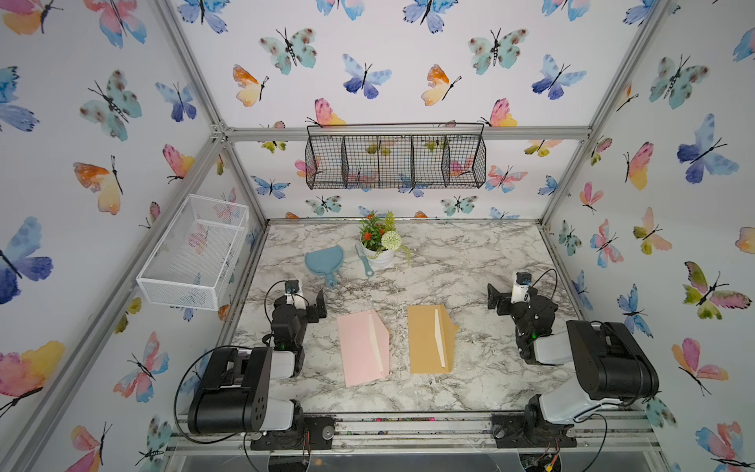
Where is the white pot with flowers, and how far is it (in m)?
(378, 236), 0.988 m
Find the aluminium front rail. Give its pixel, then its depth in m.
(463, 431), 0.767 m
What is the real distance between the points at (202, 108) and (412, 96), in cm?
62.0
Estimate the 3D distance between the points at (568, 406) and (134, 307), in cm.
93.6
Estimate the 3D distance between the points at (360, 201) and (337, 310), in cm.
46.1
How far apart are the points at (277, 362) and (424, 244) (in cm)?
72.2
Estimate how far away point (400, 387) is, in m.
0.829
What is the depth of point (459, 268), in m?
1.089
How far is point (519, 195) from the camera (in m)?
1.176
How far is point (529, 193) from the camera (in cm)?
117.2
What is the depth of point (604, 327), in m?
0.546
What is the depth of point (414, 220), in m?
1.287
